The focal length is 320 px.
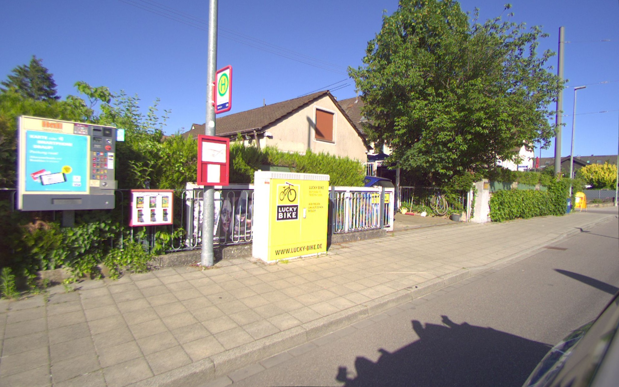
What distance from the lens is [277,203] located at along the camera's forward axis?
546 centimetres

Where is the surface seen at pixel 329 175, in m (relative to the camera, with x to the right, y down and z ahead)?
(0.57, -0.33, 7.57)

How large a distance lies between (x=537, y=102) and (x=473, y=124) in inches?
132

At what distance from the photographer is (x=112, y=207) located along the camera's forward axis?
4.20 metres

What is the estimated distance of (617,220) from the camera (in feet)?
56.1

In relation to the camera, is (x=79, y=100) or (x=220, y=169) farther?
(x=79, y=100)

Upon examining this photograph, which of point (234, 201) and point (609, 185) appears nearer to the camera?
point (234, 201)

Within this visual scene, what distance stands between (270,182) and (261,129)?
683 cm

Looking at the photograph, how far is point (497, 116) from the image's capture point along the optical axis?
10.4 m

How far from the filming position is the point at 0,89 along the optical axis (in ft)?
19.7

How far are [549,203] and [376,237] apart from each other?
49.5 ft

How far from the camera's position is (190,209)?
5.30m

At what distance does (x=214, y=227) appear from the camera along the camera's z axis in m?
5.66

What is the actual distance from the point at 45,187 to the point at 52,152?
403mm

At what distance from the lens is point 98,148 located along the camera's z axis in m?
4.00

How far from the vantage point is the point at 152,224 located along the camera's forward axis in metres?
4.86

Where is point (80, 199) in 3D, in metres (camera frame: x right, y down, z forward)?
(-2.74, 0.12, 3.91)

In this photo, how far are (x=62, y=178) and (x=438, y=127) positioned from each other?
33.7 feet

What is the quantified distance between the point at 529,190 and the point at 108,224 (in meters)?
17.7

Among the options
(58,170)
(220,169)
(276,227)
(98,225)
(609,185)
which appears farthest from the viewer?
(609,185)

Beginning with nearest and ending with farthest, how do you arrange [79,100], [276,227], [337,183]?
[276,227]
[337,183]
[79,100]

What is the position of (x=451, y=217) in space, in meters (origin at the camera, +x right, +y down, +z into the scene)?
(6.02, 1.11, 13.21)

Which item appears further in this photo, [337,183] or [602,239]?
[602,239]
